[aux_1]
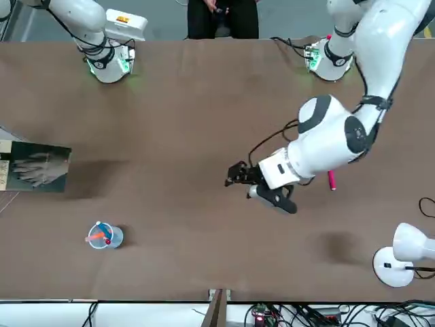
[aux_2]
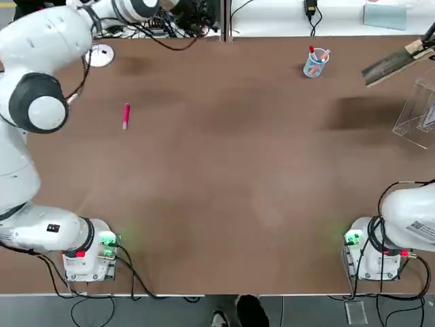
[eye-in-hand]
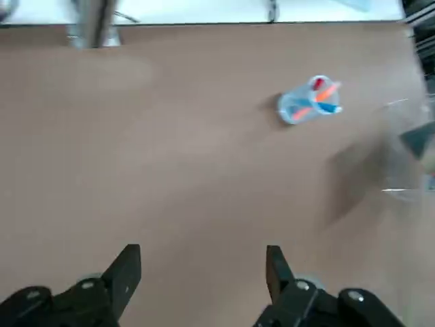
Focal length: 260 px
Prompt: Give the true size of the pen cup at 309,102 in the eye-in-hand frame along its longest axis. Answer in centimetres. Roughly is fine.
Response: 15 cm

